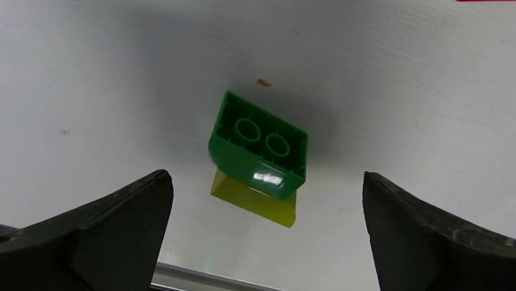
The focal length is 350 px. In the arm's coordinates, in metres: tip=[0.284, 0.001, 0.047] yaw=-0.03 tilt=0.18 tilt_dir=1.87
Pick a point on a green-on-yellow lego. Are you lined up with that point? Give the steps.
Green-on-yellow lego: pixel (278, 210)
Going straight down, the gripper lands at: (267, 163)
Gap right in the picture: about 0.005 m
Gap up in the picture: about -0.033 m
Picture right, in the arm's axes = (cos(yaw), sin(yaw)) = (cos(-0.03), sin(-0.03)) = (1.000, -0.030)
Picture up, in the arm's axes = (-sin(yaw), cos(yaw)) = (0.030, 1.000)
Move = gap right * picture right + gap up * picture up = 0.005 * (1.000, -0.030) + (-0.033) * (0.030, 1.000) = (0.004, -0.033) m
Goal = tip + move = (0.284, 0.001) + (0.004, -0.033) = (0.288, -0.032) m
Length of the move = sqrt(0.004^2 + (-0.033)^2) = 0.033 m
Lined up (within 0.02 m)? 0.033 >= 0.02, so no
